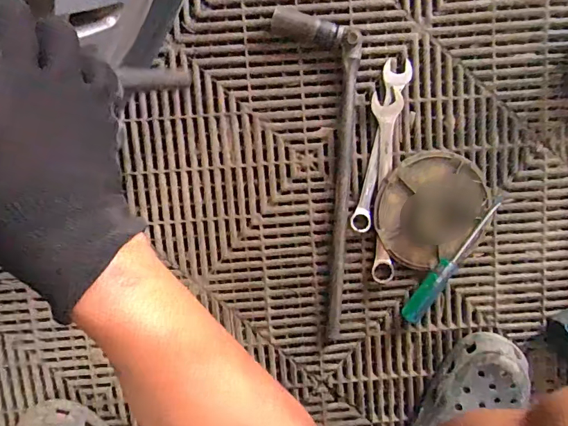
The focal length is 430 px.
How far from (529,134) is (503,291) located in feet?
0.640

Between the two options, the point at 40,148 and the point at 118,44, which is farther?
the point at 118,44

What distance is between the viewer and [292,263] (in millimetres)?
537

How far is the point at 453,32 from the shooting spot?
488mm

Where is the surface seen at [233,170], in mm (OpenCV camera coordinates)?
(-60, -51, 517)

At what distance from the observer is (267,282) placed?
540 mm

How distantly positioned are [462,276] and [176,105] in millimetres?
405

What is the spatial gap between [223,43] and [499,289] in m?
0.450

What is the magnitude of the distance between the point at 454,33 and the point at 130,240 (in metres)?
0.435

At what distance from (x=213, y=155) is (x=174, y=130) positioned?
2.09 inches

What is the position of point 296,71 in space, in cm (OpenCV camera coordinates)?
(1.5, -16.4, 50.0)

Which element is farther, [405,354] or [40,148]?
[405,354]

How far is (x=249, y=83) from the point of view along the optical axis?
50.3 cm

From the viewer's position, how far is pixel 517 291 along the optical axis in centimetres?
52.6

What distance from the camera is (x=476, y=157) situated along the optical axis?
51.0 centimetres

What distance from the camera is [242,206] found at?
0.523m

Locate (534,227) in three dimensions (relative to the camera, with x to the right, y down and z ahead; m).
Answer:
(0.308, 0.018, 0.517)

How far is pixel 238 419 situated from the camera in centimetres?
25.4

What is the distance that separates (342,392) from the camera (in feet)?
1.822

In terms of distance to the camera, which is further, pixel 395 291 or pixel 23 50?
pixel 395 291

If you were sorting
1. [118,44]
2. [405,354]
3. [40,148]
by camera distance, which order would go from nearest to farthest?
[40,148] < [118,44] < [405,354]

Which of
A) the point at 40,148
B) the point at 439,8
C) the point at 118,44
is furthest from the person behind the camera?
the point at 439,8

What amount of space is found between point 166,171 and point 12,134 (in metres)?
0.314
